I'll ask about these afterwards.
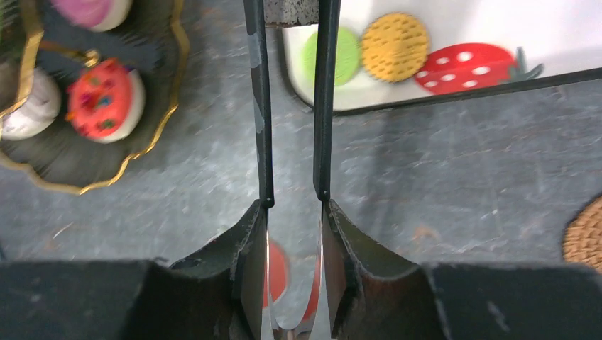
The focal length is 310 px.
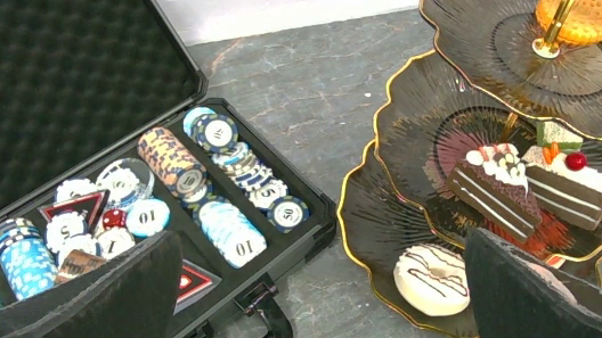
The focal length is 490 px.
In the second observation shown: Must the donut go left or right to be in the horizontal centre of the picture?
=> left
